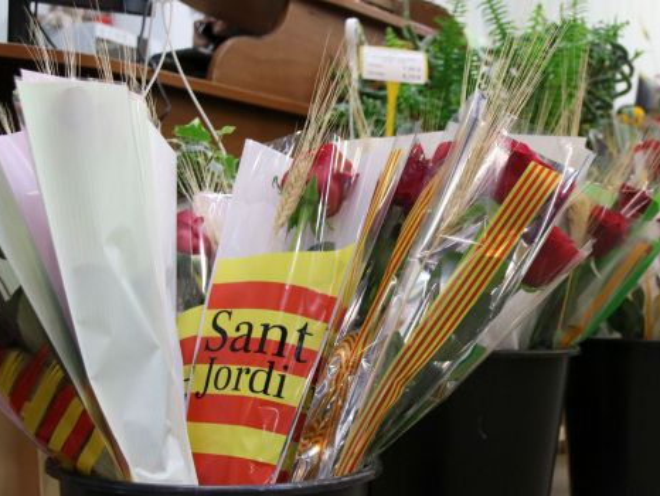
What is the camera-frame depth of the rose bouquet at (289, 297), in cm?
64.3
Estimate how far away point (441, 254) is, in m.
0.70
